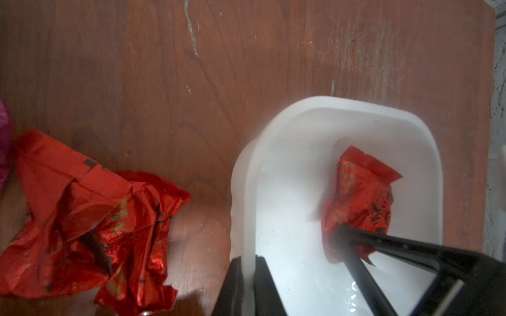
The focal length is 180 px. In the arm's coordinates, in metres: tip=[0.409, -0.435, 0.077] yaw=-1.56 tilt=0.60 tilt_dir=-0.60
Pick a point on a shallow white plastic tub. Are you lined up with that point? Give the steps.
Shallow white plastic tub: at (283, 172)
Where the gripper would land if lowered vertically: (224, 228)
Gap right in the image ~ 0.052 m
Gap up in the image ~ 0.042 m
Image right, in the arm's axes = (cos(yaw), sin(yaw)) = (cos(-1.56), sin(-1.56)) = (0.011, -1.000)
Image up, in the arm's axes = (-sin(yaw), cos(yaw)) = (1.000, 0.011)
Move = gap right * image right + gap up * image up = 0.052 * (0.011, -1.000) + 0.042 * (1.000, 0.011) = (0.043, -0.052) m
Target = tip + move = (0.409, -0.435) + (0.043, -0.052) = (0.452, -0.487) m
Length of the move = sqrt(0.043**2 + (-0.052)**2) = 0.067 m
Lined up (within 0.02 m)? 0.067 >= 0.02, so no
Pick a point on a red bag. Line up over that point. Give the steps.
Red bag: at (359, 204)
Where the gripper would land if lowered vertically: (224, 228)
Gap right in the image ~ 0.112 m
Gap up in the image ~ 0.016 m
Image right, in the arm's axes = (cos(yaw), sin(yaw)) = (cos(-1.56), sin(-1.56)) = (0.011, -1.000)
Image up, in the arm's axes = (-sin(yaw), cos(yaw)) = (1.000, 0.011)
Move = gap right * image right + gap up * image up = 0.112 * (0.011, -1.000) + 0.016 * (1.000, 0.011) = (0.017, -0.112) m
Target = tip + move = (0.409, -0.435) + (0.017, -0.112) = (0.426, -0.547) m
Length of the move = sqrt(0.017**2 + (-0.112)**2) = 0.113 m
Lined up before moving (within 0.02 m)? 0.113 >= 0.02, so no
